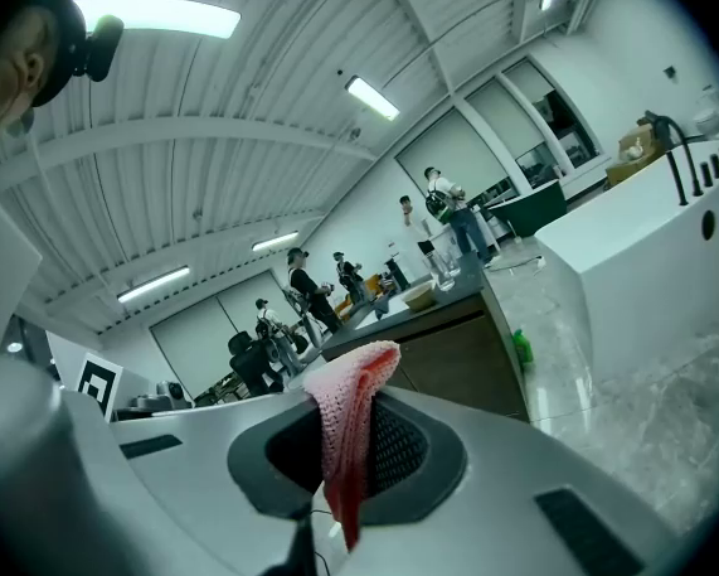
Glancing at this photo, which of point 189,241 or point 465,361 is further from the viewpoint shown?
point 189,241

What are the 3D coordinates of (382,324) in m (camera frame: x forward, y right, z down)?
(0.718, 0.087, 0.140)

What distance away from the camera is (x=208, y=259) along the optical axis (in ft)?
10.47

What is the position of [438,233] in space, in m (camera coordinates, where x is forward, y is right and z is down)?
(3.192, 1.410, -0.959)

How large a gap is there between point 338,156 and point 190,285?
4.19 m

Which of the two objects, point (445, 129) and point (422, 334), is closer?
point (422, 334)

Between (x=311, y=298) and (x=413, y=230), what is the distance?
282.6 centimetres

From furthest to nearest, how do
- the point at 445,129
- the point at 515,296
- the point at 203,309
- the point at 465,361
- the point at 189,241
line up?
1. the point at 203,309
2. the point at 445,129
3. the point at 189,241
4. the point at 515,296
5. the point at 465,361

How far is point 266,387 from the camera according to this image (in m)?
1.91

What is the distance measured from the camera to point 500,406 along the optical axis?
56.4cm

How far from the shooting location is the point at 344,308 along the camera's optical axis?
505.0 centimetres

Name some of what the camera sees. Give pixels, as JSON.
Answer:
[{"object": "pink knitted cloth", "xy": [348, 422]}]

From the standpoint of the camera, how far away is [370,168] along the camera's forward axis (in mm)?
3801

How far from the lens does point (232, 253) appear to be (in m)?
3.72

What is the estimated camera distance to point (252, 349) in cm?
192.7

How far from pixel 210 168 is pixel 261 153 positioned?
646 millimetres

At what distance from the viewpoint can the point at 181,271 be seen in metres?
2.28

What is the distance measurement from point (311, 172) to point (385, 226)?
6.442 feet
